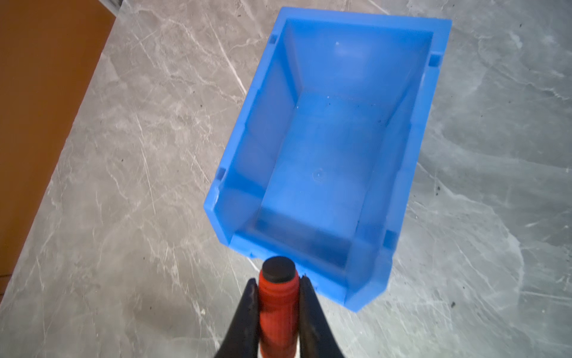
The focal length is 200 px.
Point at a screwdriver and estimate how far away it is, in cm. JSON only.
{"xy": [278, 312], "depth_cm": 7.1}
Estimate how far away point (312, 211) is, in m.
0.263
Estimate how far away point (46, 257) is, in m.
0.369
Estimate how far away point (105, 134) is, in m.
0.401
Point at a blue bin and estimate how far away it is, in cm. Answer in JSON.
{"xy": [365, 17], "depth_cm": 18.2}
